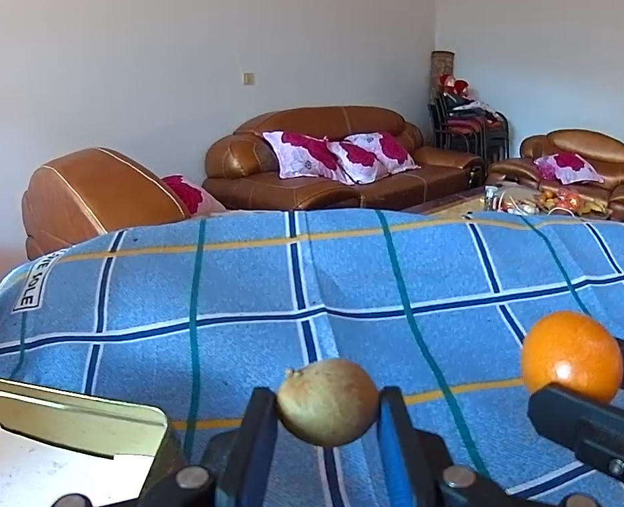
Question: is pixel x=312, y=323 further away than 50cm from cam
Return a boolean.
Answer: False

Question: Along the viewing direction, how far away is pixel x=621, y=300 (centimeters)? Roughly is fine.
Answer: 29

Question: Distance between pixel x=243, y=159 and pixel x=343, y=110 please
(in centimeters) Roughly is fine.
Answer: 109

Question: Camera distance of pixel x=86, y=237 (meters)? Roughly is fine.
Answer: 1.08

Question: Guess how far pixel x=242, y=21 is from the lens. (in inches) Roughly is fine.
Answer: 99

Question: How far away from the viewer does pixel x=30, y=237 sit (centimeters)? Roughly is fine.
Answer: 160

